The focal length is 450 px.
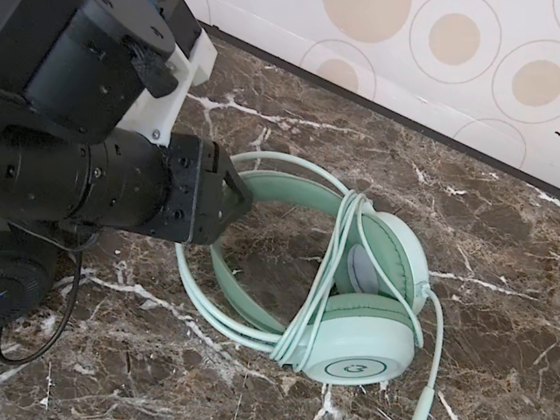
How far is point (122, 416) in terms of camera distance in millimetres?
361

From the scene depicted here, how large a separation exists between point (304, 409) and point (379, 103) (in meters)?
0.389

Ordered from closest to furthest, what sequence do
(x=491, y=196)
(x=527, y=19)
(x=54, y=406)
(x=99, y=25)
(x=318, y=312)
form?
(x=99, y=25) → (x=318, y=312) → (x=54, y=406) → (x=527, y=19) → (x=491, y=196)

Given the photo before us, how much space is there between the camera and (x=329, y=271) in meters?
0.349

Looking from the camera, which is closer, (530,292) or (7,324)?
(7,324)

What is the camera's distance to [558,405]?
1.342ft

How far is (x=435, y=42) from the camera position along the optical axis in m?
0.532

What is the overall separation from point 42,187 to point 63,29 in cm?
8.0

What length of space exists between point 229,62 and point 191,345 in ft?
1.056

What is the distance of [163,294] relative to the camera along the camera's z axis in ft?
1.368

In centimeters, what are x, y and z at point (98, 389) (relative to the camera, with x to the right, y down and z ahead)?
(-14.0, 13.5, 37.0)

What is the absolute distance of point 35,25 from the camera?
7.34 inches

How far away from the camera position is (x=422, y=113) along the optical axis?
59.6 centimetres

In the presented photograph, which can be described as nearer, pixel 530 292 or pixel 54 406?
pixel 54 406

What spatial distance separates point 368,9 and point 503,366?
400mm

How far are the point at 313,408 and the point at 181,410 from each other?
110 millimetres

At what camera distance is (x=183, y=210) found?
0.302 m

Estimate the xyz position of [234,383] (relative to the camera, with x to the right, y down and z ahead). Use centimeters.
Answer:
(-3.7, 14.1, 38.5)

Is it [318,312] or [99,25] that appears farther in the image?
[318,312]

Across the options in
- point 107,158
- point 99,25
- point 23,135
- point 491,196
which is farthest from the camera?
point 491,196

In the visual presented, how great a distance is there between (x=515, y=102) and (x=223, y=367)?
1.471 ft

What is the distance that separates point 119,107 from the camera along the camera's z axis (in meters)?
0.214

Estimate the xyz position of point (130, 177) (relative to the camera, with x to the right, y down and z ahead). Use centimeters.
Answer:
(-8.3, -1.5, 28.4)
